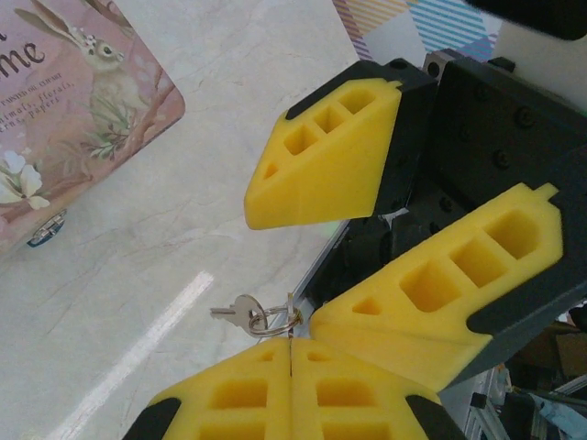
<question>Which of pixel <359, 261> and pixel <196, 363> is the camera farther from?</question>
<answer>pixel <359, 261></answer>
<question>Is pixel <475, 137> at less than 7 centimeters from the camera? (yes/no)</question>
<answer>no</answer>
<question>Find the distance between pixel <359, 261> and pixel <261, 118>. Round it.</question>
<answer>about 21 centimeters</answer>
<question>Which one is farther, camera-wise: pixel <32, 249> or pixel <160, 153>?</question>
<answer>pixel <160, 153></answer>
